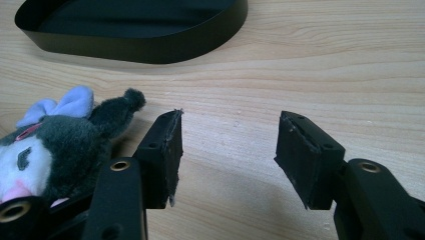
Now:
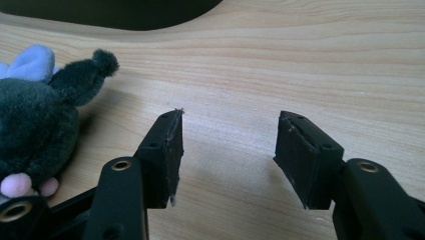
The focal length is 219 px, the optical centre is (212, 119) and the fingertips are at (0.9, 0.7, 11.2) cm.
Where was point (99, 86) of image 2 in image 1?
[130, 121]
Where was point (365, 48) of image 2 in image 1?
[371, 77]
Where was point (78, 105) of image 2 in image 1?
[112, 138]
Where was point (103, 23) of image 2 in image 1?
[129, 58]
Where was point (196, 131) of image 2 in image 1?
[212, 159]
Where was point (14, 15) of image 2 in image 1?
[54, 52]
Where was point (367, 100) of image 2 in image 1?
[374, 129]
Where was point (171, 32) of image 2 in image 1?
[189, 65]
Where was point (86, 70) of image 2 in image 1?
[120, 107]
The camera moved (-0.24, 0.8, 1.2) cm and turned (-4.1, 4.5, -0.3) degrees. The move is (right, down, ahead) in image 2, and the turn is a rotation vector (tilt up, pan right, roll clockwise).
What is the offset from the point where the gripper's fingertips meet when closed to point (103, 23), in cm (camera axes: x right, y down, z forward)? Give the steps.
In image 1: (129, 58)
Lens distortion: small
Without the rotation = (129, 58) rotated by (4.1, -4.5, 0.3) degrees = (107, 38)
Parallax in y = 38 - 23 = 15 px
Pixels from centre = 38 - 119 = -81 px
Depth = (focal length × move down - pixels from centre × move ahead) / parallax = (219 × 0.8 - (-81) × 1.2) / 15 = (175.2 - (-97.2)) / 15 = 272.4 / 15 = 18.2 cm
Right of the camera ≈ -9.2 cm
Down from the camera ≈ -8.1 cm
From the fingertips = (right, down, depth) - fingertips = (-9.2, -8.1, 18.2) - (0.9, 0.7, 11.2) = (-10.1, -8.8, 7.0) cm
Is that point where the fingertips would close? no
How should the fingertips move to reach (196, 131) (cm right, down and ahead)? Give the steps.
In image 1: (212, 159)
Lens distortion: small
Without the rotation = (212, 159) rotated by (4.1, -4.5, 0.3) degrees = (195, 143)
Parallax in y = 143 - 131 = 12 px
Pixels from centre = 143 - 119 = 24 px
Depth = (focal length × move down - pixels from centre × move ahead) / parallax = (219 × 0.8 - 24 × 1.2) / 12 = (175.2 - 28.8) / 12 = 146.4 / 12 = 12.2 cm
Right of the camera = (x - centre x) × depth / focal length = (196 - 212) × 12.2 / 219 = -0.9 cm
Down from the camera = (y - centre y) × depth / focal length = (131 - 119) × 12.2 / 219 = 0.7 cm
From the fingertips = (right, down, depth) - fingertips = (-0.9, 0.7, 12.2) - (0.9, 0.7, 11.2) = (-1.8, 0.0, 1.0) cm
Is that point where the fingertips would close? maybe
